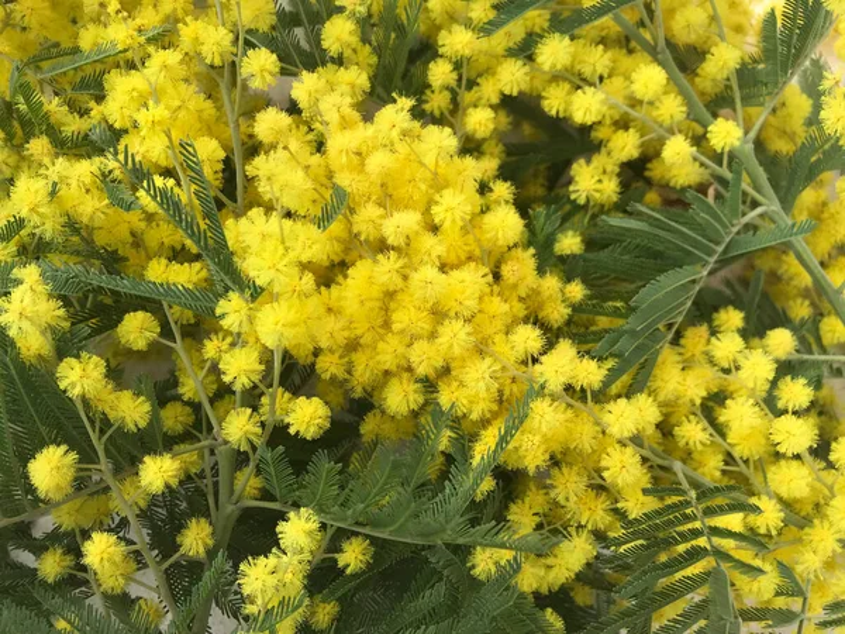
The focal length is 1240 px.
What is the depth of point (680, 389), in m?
0.250
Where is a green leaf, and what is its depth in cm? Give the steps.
Location: (128, 288)
Edges: (44, 274), (216, 303)
Span in the image = √((216 − 44)² + (303 − 274)²) = 174 px
Actual span ≈ 3.1 cm
Distance = focal length × actual span ÷ span in the image = 1240 × 3.1 ÷ 174 = 22.1 cm
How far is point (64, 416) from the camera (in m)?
0.229
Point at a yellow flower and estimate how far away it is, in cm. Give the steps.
Location: (109, 561)
Edges: (92, 533), (123, 589)
Span in the image = √((123 − 92)² + (589 − 533)²) = 64 px
Actual span ≈ 1.1 cm
Distance = focal length × actual span ÷ span in the image = 1240 × 1.1 ÷ 64 = 21.3 cm
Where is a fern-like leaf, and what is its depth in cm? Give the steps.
Location: (276, 472)
Edges: (266, 447), (288, 499)
Span in the image = √((288 − 266)² + (499 − 447)²) = 56 px
Actual span ≈ 1.0 cm
Distance = focal length × actual span ÷ span in the image = 1240 × 1.0 ÷ 56 = 22.1 cm
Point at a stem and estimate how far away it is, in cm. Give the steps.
Location: (130, 517)
Edges: (76, 399), (175, 613)
Span in the image = √((175 − 76)² + (613 − 399)²) = 236 px
Actual span ≈ 4.3 cm
Distance = focal length × actual span ÷ span in the image = 1240 × 4.3 ÷ 236 = 22.6 cm
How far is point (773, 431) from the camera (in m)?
0.244
